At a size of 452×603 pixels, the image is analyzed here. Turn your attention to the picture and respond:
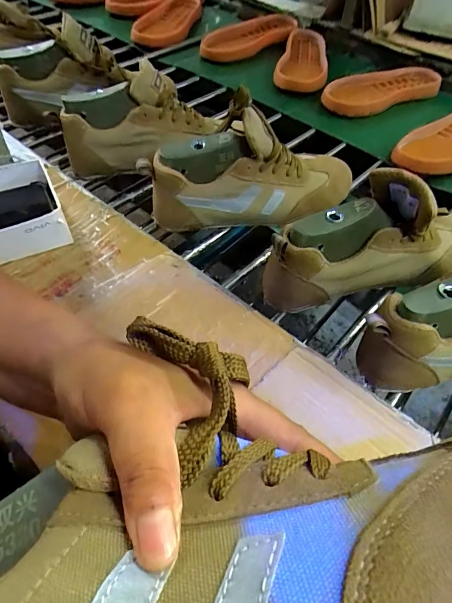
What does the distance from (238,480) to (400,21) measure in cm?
113.0

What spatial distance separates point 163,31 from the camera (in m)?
0.883

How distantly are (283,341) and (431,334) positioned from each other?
12.9cm

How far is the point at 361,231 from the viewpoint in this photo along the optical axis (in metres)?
0.387

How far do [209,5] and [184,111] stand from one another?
0.809 metres

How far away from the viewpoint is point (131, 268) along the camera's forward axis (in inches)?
17.09

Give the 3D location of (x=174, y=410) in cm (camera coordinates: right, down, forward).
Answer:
(-2.2, 4.6, 16.2)

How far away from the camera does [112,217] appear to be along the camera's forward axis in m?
0.478

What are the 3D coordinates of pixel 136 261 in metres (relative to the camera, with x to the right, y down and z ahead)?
(-0.102, -0.046, 0.440)

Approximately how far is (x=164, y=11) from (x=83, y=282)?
98.9cm

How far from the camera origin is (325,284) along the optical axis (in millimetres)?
404

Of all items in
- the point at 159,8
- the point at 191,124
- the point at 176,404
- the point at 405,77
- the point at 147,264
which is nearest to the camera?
the point at 176,404

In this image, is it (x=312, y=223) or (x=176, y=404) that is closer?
(x=176, y=404)

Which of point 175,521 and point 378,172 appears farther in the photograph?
point 378,172

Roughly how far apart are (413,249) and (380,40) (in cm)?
80.1

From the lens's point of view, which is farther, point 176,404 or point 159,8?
point 159,8

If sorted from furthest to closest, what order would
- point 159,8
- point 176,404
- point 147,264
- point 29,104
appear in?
1. point 159,8
2. point 29,104
3. point 147,264
4. point 176,404

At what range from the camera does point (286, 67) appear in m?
0.830

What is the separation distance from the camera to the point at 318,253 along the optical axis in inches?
14.87

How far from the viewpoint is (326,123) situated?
29.89 inches

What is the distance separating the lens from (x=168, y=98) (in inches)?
21.07

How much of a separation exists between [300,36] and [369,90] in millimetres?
285

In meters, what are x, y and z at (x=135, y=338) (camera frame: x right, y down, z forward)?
(-0.044, 0.018, 0.186)
